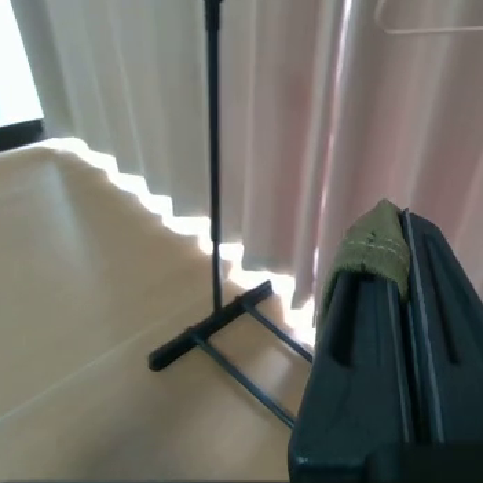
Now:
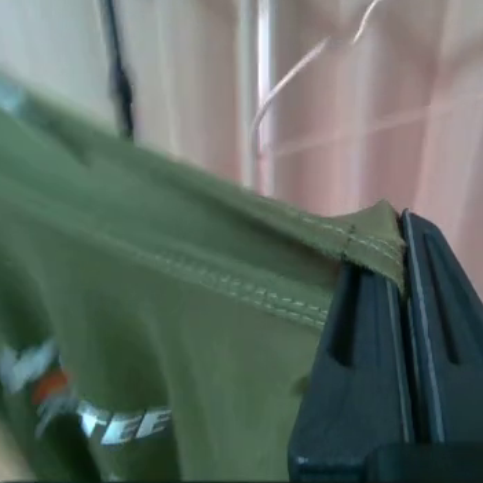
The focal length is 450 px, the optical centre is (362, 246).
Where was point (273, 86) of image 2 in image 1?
out of view
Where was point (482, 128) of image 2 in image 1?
out of view
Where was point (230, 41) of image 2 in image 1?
out of view
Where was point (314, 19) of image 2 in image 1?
out of view
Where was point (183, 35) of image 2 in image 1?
out of view
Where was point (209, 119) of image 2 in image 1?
[294, 27]
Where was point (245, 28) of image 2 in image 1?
out of view
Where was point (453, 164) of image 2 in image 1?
out of view
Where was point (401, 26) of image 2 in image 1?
out of view
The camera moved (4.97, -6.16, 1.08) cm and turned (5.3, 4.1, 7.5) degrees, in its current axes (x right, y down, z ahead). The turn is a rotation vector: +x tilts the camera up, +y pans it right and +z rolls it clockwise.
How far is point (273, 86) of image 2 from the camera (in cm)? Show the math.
Match in image 1: out of view, so can't triangulate
Estimated depth ≈ 72.8 cm
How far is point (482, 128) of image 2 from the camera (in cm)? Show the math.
Match in image 1: out of view, so can't triangulate
Estimated depth ≈ 66.0 cm
